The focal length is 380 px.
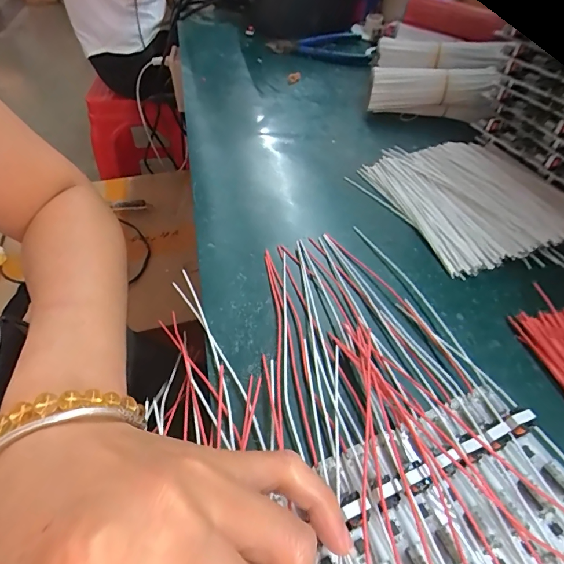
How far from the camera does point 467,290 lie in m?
0.24

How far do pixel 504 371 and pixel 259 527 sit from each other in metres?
0.16

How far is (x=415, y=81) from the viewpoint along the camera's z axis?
1.166 ft

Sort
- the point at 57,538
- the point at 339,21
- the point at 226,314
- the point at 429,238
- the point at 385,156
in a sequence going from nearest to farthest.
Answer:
the point at 57,538, the point at 226,314, the point at 429,238, the point at 385,156, the point at 339,21

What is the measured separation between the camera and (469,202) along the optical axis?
0.29m

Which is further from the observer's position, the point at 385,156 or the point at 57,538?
the point at 385,156

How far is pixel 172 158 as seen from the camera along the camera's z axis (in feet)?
3.07

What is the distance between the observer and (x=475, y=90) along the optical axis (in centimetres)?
35.1

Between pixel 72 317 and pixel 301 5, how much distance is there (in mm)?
595

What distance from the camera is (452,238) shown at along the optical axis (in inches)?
10.68

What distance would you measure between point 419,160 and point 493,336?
17.6 centimetres

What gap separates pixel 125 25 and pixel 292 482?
1.39 meters

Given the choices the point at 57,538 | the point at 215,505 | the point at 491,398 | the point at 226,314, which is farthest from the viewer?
the point at 226,314

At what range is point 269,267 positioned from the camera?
25.8cm

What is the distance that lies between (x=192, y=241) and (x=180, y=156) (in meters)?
0.32

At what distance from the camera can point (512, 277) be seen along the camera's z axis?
0.25 metres

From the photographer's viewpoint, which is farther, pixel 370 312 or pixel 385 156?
pixel 385 156

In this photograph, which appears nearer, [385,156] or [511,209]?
[511,209]

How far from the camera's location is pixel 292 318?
22.6 cm

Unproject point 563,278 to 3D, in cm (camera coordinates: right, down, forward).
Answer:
(18.9, -0.3, 25.5)

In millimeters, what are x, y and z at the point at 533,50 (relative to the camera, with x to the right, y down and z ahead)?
(176, -163, 267)

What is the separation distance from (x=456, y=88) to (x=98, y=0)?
119.4 cm

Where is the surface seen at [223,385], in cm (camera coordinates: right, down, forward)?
(-3.0, 5.2, 19.3)
